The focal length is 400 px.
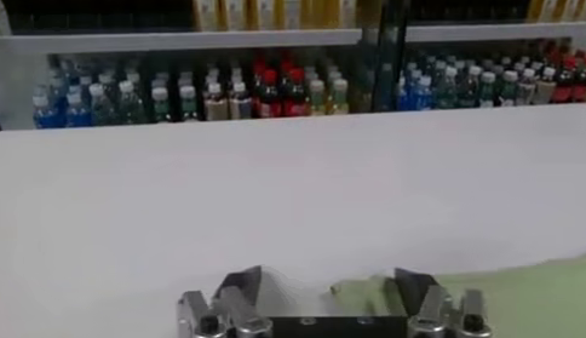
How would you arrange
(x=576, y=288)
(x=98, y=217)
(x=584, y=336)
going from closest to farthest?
(x=584, y=336) → (x=576, y=288) → (x=98, y=217)

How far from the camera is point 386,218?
0.280 metres

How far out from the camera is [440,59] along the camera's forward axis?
1330 millimetres

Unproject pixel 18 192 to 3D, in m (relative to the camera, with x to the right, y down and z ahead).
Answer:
(-0.203, 0.017, 0.299)

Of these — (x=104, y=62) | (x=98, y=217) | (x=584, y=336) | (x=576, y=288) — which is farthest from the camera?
(x=104, y=62)

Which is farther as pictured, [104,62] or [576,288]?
[104,62]

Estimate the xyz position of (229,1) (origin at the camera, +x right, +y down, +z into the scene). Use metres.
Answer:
(-0.158, -0.417, 1.019)

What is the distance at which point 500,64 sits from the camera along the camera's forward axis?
1.356 meters

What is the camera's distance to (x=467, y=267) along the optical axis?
0.241 metres

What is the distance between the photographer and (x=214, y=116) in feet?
3.722

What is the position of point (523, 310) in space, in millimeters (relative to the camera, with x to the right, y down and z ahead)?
(129, 79, 215)

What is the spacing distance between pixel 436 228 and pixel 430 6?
40.59 inches

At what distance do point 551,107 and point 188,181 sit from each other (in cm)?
41.6

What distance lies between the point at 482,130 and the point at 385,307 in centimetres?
26.2

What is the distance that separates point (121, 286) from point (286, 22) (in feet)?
3.152

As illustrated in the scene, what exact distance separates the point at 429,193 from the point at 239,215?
0.146 meters

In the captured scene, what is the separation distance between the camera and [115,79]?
112.9 cm

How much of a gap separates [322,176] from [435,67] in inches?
42.66

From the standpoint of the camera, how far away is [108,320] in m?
0.206

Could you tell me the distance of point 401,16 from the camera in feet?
3.276

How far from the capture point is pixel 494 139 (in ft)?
1.266

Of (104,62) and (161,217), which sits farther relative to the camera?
(104,62)

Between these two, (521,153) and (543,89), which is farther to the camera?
(543,89)
